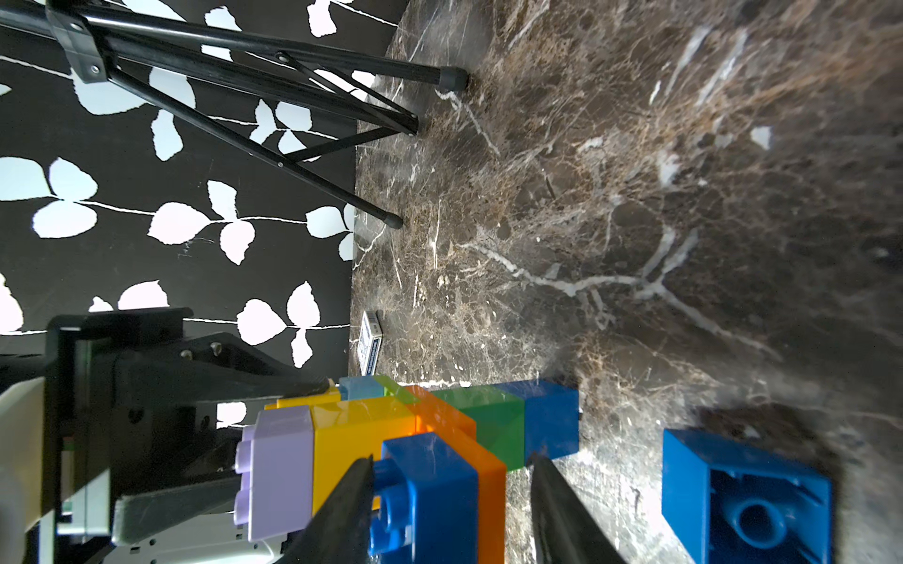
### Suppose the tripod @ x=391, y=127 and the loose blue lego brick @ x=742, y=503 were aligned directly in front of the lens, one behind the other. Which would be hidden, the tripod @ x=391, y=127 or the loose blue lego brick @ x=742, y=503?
the tripod

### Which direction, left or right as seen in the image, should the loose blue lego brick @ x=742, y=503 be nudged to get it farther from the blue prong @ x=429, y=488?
right

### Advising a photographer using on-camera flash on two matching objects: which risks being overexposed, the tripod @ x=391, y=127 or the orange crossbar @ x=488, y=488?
the orange crossbar

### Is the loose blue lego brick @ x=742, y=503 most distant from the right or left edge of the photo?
left

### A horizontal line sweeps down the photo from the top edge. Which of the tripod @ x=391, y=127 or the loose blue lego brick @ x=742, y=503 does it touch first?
the tripod

